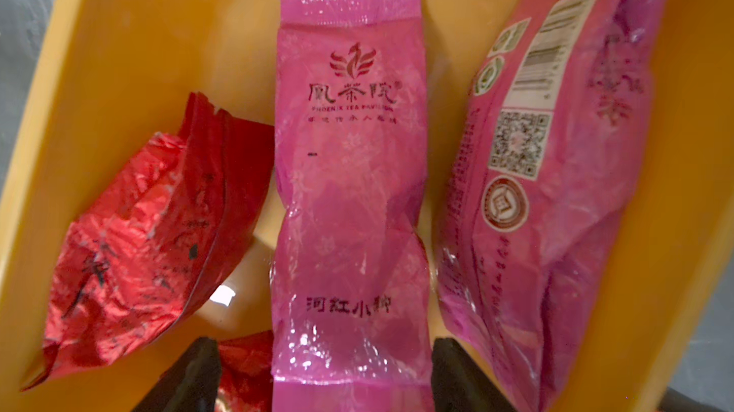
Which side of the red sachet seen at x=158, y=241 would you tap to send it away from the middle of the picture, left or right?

right

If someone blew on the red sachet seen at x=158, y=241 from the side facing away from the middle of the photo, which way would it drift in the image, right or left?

right

